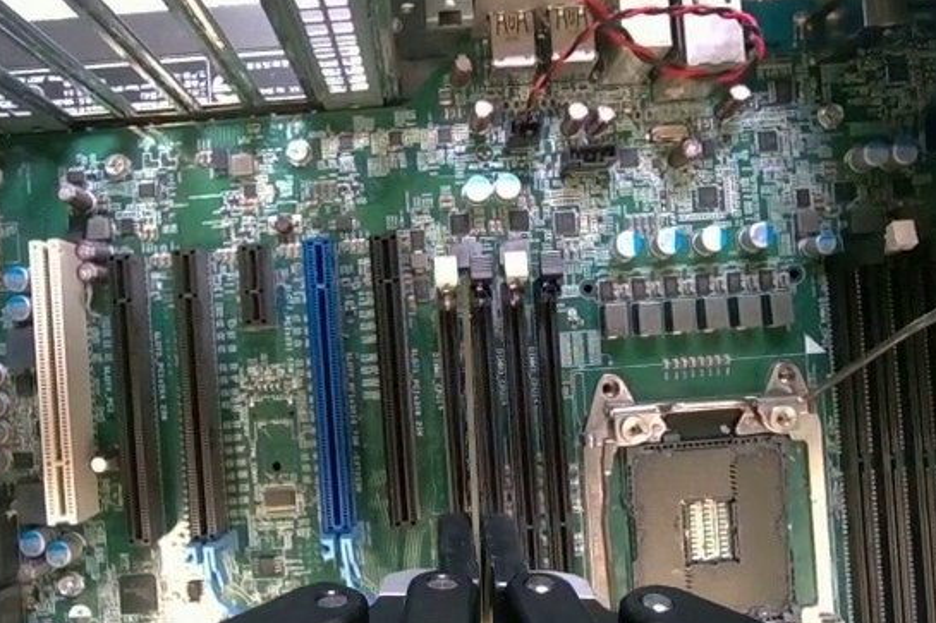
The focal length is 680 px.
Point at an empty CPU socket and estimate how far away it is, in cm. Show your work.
Location: (715, 519)
Endpoints: (584, 498), (826, 492)
Size in pixels = sqrt((826 - 584)**2 + (498 - 492)**2) = 242 px
Real size ~ 7.8 cm
Depth = focal length * real size / size in pixels = 680 * 7.8 / 242 = 21.9 cm
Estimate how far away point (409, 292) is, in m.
0.215
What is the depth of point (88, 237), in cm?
21.5
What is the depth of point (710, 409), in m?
0.212
